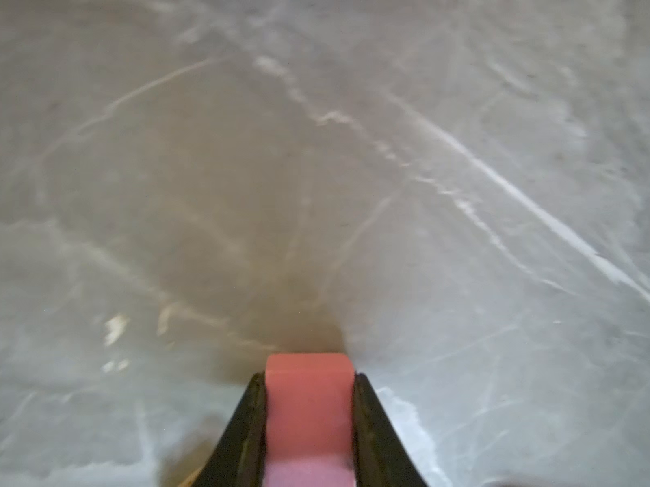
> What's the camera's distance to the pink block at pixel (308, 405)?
8.3 centimetres.
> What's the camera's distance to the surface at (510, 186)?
11.3 centimetres.
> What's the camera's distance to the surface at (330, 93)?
10.0 centimetres.
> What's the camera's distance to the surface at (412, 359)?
10.9 centimetres.
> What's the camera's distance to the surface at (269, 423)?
8.1 centimetres.
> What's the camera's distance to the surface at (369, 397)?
8.2 centimetres.
